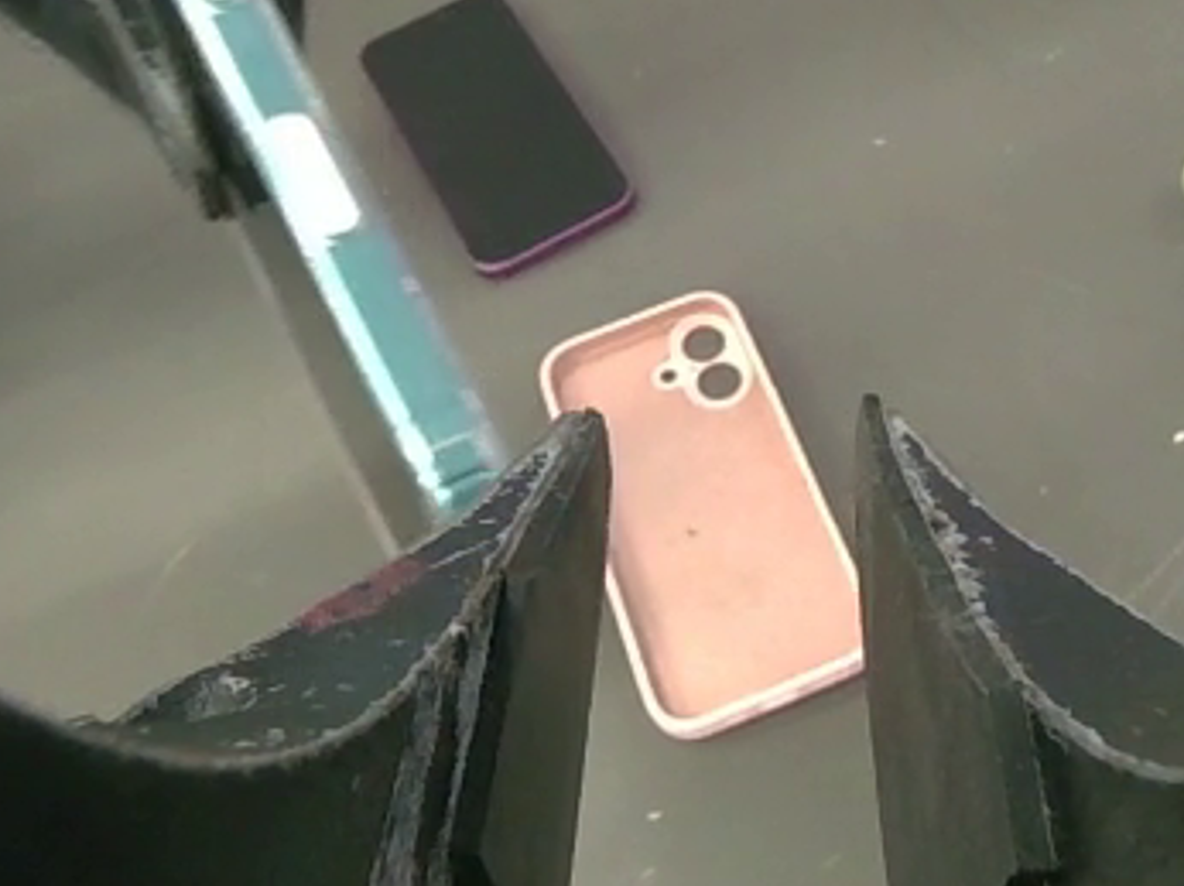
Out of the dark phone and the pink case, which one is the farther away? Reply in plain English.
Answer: The dark phone, by depth.
